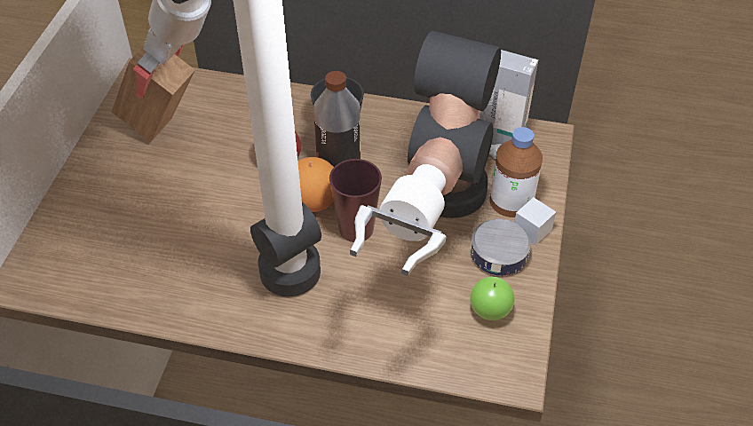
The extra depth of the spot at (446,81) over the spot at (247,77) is 0.15 m.
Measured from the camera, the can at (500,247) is 1.30 m away.
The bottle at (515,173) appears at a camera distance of 1.31 m.
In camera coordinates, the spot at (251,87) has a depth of 1.01 m.
